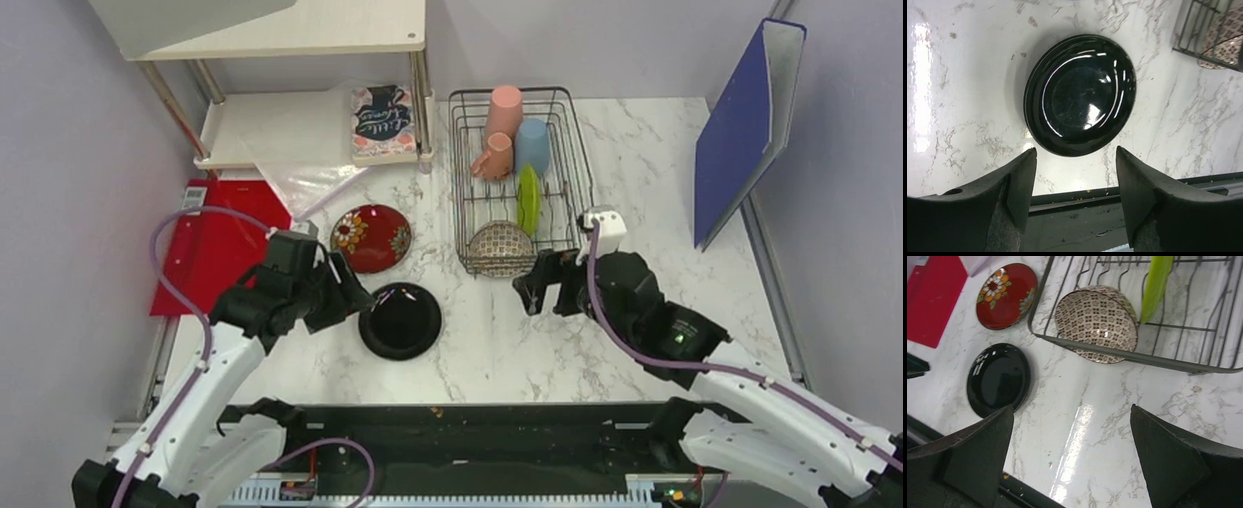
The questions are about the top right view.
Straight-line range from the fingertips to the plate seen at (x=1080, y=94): 12 centimeters.
